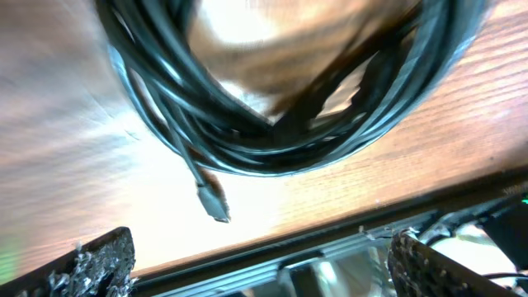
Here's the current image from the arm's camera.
gripper approach distance the metal rail at (x=330, y=256): 12 cm
gripper approach distance the silver-tipped plug at (x=213, y=200): 7 cm
TCP correction for the metal rail at (x=330, y=256): Right 7 cm and down 14 cm
required lateral move for the silver-tipped plug at (x=213, y=200): Left
